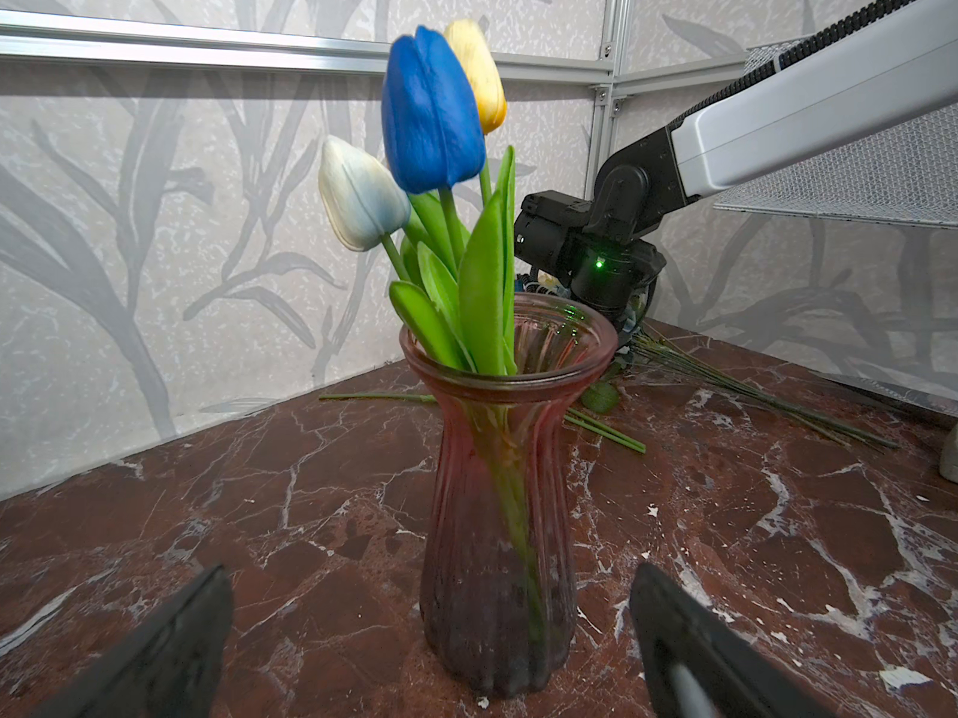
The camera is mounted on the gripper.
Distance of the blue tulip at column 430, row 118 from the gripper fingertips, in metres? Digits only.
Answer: 0.114
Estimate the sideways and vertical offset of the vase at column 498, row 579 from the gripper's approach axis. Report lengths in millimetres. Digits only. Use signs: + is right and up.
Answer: [36, -108]
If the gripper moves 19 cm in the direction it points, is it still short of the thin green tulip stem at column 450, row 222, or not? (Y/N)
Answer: N
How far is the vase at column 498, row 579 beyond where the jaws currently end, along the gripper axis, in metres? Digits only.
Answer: 0.079
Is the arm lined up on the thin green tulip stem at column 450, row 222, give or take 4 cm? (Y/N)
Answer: N
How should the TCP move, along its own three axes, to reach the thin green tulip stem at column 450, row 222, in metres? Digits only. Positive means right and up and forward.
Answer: [0.007, 0.063, 0.086]
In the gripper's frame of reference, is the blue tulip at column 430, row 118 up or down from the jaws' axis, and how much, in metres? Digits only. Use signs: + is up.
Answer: 0.093
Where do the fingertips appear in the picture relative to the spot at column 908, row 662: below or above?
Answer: above
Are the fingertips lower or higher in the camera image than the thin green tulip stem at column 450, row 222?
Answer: lower
